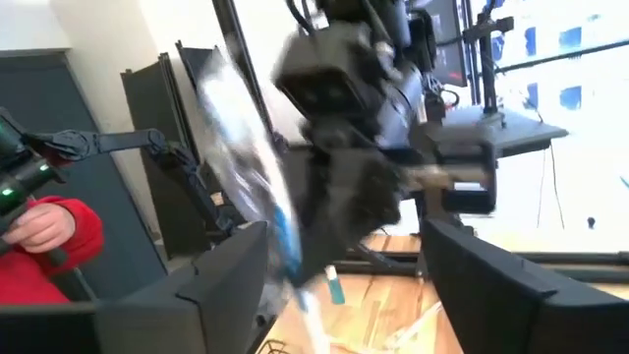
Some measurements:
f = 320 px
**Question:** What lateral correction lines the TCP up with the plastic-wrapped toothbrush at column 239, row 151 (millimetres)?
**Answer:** Left by 48 mm

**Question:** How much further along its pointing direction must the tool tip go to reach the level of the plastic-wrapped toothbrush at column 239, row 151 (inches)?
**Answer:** Approximately 1.7 in

